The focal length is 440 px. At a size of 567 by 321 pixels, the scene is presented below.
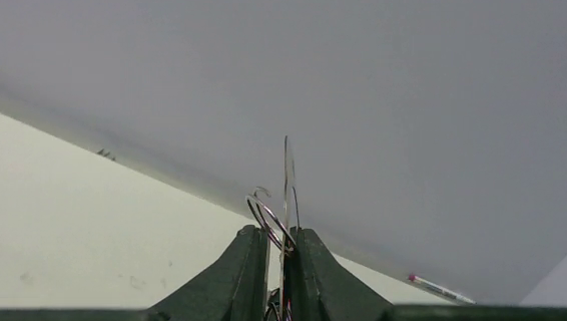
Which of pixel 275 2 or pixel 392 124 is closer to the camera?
pixel 275 2

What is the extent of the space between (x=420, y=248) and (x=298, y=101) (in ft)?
1.077

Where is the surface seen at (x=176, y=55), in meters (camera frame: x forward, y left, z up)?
(0.656, 0.159, 0.156)

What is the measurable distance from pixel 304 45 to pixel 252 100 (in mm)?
116

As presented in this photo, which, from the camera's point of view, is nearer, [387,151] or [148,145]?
[387,151]

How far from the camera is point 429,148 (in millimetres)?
649

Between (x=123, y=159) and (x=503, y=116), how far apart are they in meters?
0.599

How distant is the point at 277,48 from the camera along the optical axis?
0.621 metres

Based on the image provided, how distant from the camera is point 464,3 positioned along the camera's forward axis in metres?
0.550

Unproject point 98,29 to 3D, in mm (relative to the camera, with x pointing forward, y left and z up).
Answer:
(660, 277, 196)

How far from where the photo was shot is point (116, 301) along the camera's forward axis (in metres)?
0.504

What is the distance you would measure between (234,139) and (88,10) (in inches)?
11.31

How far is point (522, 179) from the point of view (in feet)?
2.111

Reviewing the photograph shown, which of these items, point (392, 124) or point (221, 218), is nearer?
point (392, 124)

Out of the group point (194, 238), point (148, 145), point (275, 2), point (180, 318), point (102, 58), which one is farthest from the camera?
point (148, 145)

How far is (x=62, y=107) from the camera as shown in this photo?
2.427 ft

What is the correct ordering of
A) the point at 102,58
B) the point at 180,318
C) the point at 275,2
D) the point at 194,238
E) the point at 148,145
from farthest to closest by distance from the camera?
the point at 148,145
the point at 102,58
the point at 194,238
the point at 275,2
the point at 180,318

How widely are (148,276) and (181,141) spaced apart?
25.1 cm

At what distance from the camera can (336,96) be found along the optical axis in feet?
2.099

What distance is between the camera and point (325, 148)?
2.238ft

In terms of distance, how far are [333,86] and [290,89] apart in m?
0.064

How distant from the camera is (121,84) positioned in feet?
2.286

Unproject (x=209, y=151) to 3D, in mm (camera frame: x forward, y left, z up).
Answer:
(725, 122, 14)
